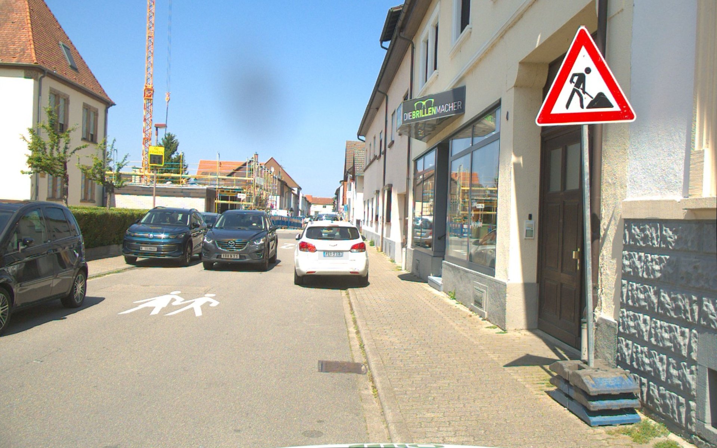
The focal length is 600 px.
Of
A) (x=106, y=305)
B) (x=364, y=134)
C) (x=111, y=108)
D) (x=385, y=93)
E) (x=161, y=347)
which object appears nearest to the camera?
(x=161, y=347)

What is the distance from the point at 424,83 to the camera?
1735 cm

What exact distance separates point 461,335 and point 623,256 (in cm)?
315

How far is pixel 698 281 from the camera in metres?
4.15

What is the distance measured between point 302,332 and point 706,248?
5.52 metres

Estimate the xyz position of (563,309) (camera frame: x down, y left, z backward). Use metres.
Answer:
(1.08, -2.54, -7.70)

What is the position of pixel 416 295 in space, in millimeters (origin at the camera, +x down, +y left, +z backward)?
(1463, -1050, -12260)

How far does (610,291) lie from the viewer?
18.0 ft

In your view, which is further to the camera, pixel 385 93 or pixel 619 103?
pixel 385 93

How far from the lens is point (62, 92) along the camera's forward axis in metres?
32.0

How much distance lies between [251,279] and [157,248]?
12.9ft

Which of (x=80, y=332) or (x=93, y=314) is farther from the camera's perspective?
(x=93, y=314)

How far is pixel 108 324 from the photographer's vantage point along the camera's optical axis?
831 cm

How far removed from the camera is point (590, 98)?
4.82m

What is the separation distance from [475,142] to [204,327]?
18.4 feet

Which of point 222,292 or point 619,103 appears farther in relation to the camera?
point 222,292

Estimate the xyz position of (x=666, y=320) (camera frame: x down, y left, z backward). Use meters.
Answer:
(0.72, -2.27, -4.54)

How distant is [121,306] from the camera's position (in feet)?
32.8

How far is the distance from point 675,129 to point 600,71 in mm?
713

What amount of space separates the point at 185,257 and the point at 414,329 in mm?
10875

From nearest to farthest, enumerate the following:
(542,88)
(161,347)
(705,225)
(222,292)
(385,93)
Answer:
(705,225), (161,347), (542,88), (222,292), (385,93)

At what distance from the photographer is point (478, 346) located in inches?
290

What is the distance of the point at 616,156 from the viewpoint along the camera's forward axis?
5.43 meters
